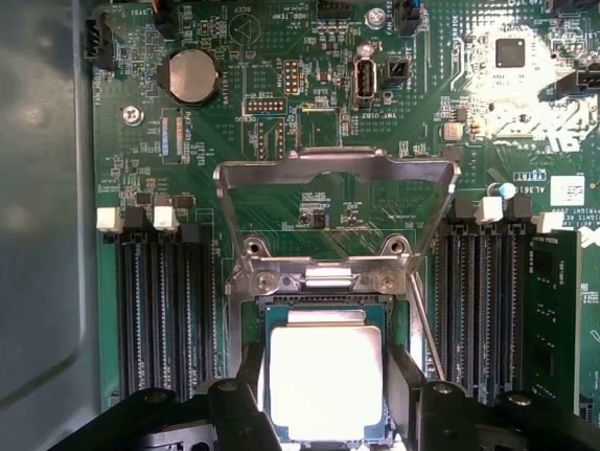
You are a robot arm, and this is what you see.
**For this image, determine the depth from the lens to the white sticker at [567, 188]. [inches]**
6.3 inches.

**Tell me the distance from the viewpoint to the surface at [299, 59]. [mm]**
160 millimetres.

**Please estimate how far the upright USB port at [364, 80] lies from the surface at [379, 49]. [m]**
0.022 metres.

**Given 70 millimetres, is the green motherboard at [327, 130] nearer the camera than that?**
No.

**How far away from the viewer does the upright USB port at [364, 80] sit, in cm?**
14.7 centimetres.

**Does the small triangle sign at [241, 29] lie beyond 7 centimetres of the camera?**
Yes.

